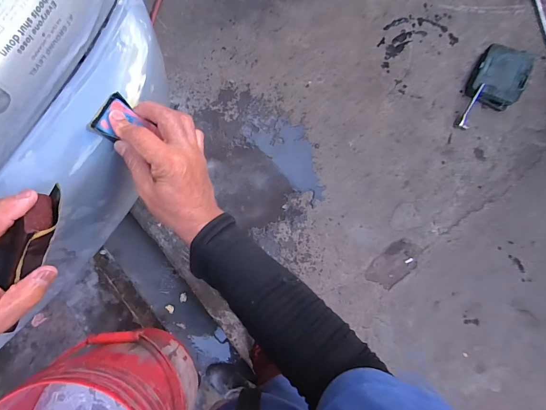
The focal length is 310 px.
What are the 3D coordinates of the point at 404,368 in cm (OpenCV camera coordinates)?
(52.3, 65.6, 131.2)

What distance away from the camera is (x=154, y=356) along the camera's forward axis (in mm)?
607

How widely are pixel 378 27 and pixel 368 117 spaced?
442mm

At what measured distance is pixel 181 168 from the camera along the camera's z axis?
0.943 feet

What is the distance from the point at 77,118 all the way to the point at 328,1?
153.7 centimetres

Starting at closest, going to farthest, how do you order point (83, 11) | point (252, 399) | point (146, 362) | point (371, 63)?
point (83, 11) → point (252, 399) → point (146, 362) → point (371, 63)

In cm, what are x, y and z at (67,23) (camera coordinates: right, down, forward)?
(-17.5, -15.4, 24.6)

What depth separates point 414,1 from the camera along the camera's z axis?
1527 millimetres

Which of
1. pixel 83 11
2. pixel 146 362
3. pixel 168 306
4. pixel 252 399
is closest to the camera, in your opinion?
pixel 83 11

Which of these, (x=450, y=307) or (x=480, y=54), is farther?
(x=480, y=54)

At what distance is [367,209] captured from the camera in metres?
1.335

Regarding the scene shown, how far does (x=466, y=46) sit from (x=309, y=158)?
0.909 m

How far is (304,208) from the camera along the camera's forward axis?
1.314 m

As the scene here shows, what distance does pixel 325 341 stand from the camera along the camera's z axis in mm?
295

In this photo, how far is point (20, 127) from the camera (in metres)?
0.255

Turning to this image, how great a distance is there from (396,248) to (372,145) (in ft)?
1.476

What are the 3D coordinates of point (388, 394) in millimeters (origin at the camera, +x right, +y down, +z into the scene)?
(88, 147, 251)

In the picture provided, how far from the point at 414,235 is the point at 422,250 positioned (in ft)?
0.220

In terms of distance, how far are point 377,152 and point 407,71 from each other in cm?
41.7

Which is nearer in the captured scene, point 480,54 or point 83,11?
point 83,11

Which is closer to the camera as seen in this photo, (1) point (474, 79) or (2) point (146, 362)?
(2) point (146, 362)

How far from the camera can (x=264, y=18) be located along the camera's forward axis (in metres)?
1.428

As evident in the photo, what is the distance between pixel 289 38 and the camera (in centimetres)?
142.2
